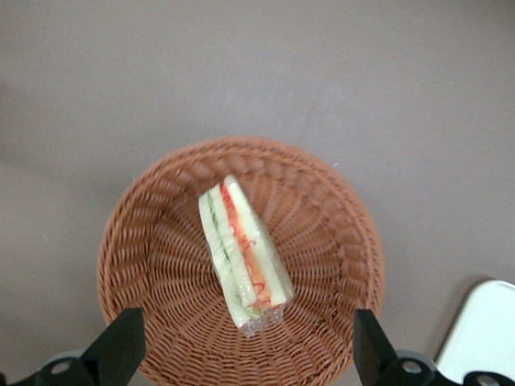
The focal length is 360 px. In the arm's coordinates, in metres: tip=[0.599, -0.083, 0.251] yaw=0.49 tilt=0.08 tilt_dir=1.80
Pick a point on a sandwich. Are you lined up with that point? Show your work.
Sandwich: at (243, 255)
Spot straight below the gripper: (259, 245)
Error right in the image ~ -0.013 m
Error up in the image ~ -0.008 m
Image right, in the arm's axes = (cos(yaw), sin(yaw)) = (cos(0.49), sin(0.49)) = (0.882, 0.471)
Image up, in the arm's axes = (-sin(yaw), cos(yaw)) = (-0.471, 0.882)
Move = error right * image right + error up * image up = -0.013 * (0.882, 0.471) + (-0.008) * (-0.471, 0.882) = (-0.008, -0.013) m
Target = tip + move = (0.599, -0.083) + (-0.008, -0.013) = (0.591, -0.096) m
Distance to move = sqrt((-0.008)**2 + (-0.013)**2) = 0.015 m
Lined up (within 0.02 m)? 0.015 < 0.02, so yes
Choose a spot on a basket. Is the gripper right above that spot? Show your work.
Basket: at (165, 251)
Spot straight below the gripper: (259, 245)
Error right in the image ~ -0.107 m
Error up in the image ~ -0.024 m
Image right, in the arm's axes = (cos(yaw), sin(yaw)) = (cos(0.49), sin(0.49)) = (0.882, 0.471)
Image up, in the arm's axes = (-sin(yaw), cos(yaw)) = (-0.471, 0.882)
Move = error right * image right + error up * image up = -0.107 * (0.882, 0.471) + (-0.024) * (-0.471, 0.882) = (-0.083, -0.072) m
Target = tip + move = (0.599, -0.083) + (-0.083, -0.072) = (0.516, -0.155) m
Distance to move = sqrt((-0.083)**2 + (-0.072)**2) = 0.110 m
Lined up (within 0.02 m)? 0.110 >= 0.02, so no
